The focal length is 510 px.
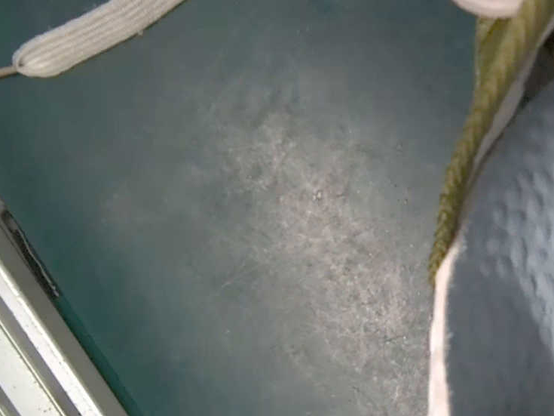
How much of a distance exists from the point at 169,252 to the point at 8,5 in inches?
4.42

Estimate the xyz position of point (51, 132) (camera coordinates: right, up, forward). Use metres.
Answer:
(-0.086, 0.026, 0.261)

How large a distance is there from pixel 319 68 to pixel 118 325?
13.6 centimetres

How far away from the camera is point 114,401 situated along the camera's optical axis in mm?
253

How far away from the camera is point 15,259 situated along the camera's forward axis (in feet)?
0.899

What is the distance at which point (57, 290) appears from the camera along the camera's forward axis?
0.870 ft

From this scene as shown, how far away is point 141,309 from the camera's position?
24.4cm

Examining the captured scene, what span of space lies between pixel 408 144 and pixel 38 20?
16.1 cm

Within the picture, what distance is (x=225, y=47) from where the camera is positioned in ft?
0.710

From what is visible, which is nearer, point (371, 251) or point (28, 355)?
point (371, 251)

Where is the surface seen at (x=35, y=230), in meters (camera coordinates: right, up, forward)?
(-0.098, -0.012, 0.270)

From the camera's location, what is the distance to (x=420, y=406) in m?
0.179

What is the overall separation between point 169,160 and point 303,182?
0.191 ft

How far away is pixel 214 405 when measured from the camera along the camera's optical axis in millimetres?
228

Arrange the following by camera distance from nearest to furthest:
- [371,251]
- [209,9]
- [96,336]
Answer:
[371,251], [209,9], [96,336]

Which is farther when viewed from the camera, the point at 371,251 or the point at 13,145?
the point at 13,145

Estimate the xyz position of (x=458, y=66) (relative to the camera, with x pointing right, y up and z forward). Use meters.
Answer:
(0.061, 0.046, 0.171)

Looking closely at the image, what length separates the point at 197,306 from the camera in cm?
23.0

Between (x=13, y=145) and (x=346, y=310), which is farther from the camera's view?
(x=13, y=145)

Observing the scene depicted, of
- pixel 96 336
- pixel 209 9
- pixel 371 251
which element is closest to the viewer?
pixel 371 251

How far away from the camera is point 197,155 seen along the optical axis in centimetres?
22.5

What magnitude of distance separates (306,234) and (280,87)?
0.051 m

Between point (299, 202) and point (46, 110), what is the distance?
0.385 feet
